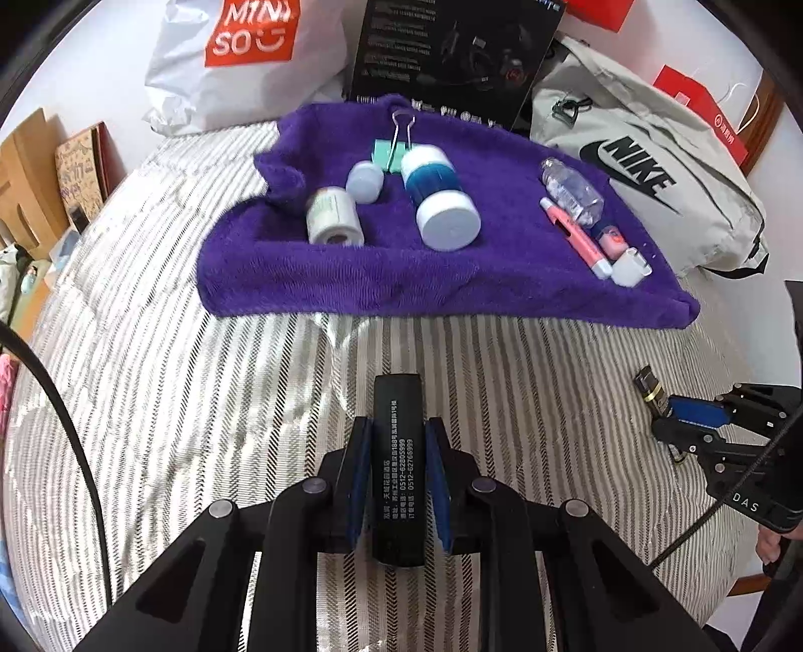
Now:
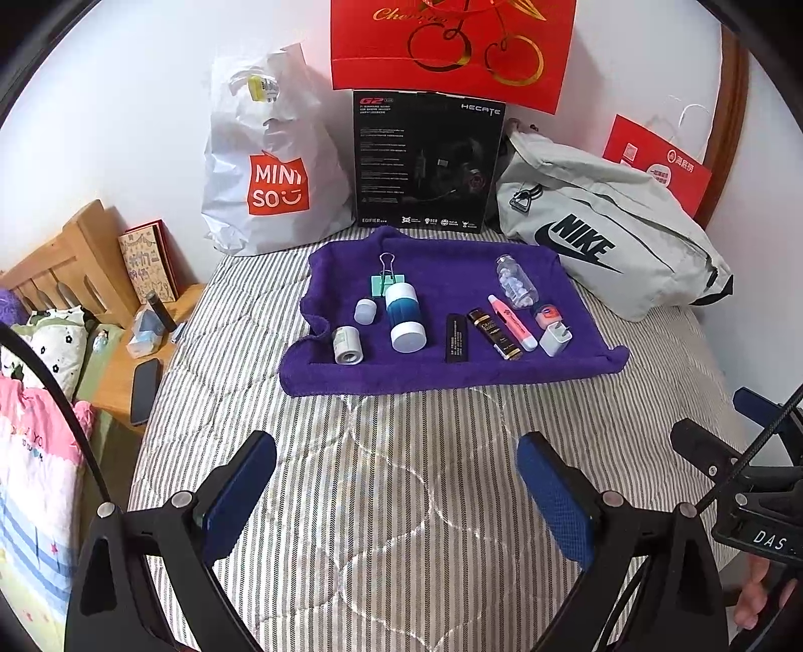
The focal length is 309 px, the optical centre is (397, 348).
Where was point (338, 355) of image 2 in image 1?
[316, 235]
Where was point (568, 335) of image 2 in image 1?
[648, 268]
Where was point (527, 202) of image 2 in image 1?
[573, 113]
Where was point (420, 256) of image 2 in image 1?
[442, 136]
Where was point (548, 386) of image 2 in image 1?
[629, 333]
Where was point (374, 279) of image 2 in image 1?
[380, 145]
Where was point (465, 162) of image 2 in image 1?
[507, 49]
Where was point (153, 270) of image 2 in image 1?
[86, 183]
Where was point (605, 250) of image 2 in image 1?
[665, 184]
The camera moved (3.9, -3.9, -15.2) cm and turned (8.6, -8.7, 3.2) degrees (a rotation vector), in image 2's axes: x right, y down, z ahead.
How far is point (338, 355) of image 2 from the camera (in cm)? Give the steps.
Same point in image 1: (316, 235)
Lens distortion: too large to triangulate
Depth ~ 30.3 cm
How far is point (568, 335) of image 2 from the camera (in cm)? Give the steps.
Same point in image 1: (648, 268)
Lens distortion: too large to triangulate
Depth ~ 31.9 cm
